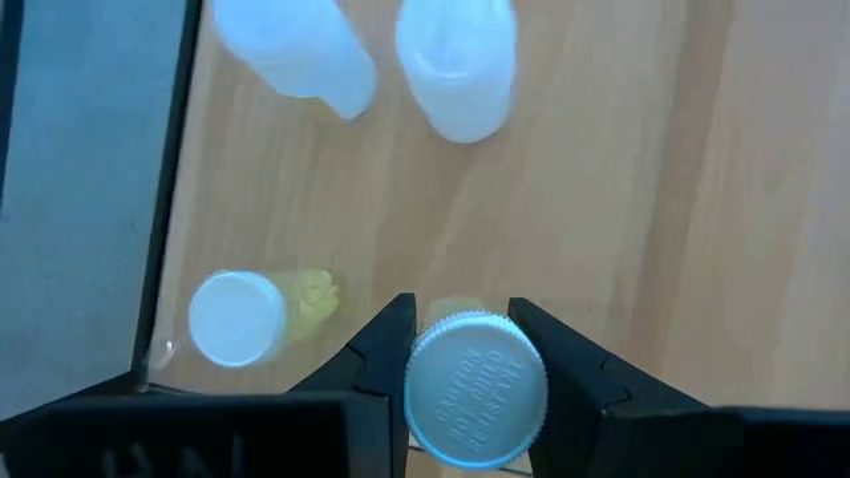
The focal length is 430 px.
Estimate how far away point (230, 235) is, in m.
0.180
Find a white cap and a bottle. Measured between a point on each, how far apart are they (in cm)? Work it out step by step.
White cap: pixel (237, 307), depth ≈ 11.8 cm
Bottle: pixel (290, 37), depth ≈ 11.9 cm
Offset across the image ≈ 7.6 cm
Depth offset = 11.9 − 11.8 = 0.1 cm
Straight-line distance = √(offset across the image² + depth offset²) = √(7.6² + 0.1²) = 7.6 cm
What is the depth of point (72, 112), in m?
1.020
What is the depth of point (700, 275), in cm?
20.0
